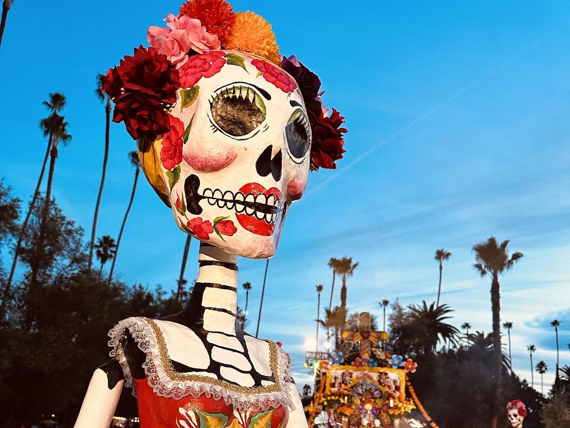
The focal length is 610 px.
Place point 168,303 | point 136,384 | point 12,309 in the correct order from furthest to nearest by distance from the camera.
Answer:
1. point 168,303
2. point 12,309
3. point 136,384

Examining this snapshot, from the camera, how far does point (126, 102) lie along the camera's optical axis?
10.1 ft

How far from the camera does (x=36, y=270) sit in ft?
66.7

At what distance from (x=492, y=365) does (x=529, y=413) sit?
5.58 meters

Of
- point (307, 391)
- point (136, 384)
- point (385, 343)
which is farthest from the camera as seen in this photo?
point (307, 391)

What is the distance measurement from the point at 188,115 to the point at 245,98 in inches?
12.1

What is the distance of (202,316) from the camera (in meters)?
3.23

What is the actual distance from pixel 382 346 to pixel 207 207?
2841cm

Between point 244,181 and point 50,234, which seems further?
point 50,234

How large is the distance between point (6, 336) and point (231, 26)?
1566 centimetres

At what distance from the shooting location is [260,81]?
10.5ft

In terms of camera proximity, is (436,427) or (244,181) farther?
(436,427)

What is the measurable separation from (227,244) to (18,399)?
1782 cm

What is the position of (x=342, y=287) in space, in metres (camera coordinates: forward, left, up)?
(45.34, -4.31, -5.49)

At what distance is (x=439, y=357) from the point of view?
3466 cm

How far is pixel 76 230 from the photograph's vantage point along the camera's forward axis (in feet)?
71.7

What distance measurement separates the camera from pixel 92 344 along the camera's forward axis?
2042cm

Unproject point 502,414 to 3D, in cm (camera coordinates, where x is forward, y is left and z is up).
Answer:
(3138, -1117, -1030)

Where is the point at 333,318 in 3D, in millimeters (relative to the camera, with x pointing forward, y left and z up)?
(44094, -3504, -7575)

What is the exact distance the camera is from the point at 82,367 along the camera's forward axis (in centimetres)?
1942

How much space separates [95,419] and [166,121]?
1.51 metres

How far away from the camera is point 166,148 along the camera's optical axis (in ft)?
10.5

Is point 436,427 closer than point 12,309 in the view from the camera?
Yes
